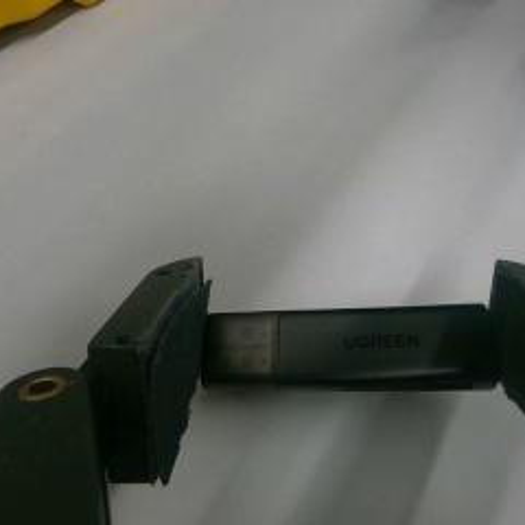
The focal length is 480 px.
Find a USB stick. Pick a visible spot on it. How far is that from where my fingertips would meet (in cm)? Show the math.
Where the fingertips would meet: at (346, 294), depth ≈ 11.4 cm
USB stick: at (351, 348), depth ≈ 8.5 cm
Forward = object depth − fingertip depth = 8.5 − 11.4 = -2.9 cm
Right of the fingertips ≈ -0.2 cm
Down from the fingertips ≈ 0.8 cm
Total distance = √(forward² + right² + down²) = √((-2.9)² + (-0.2)² + 0.8²) = 3.0 cm
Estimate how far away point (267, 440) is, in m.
0.110
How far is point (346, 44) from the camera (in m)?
0.182
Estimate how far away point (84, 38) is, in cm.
17.3
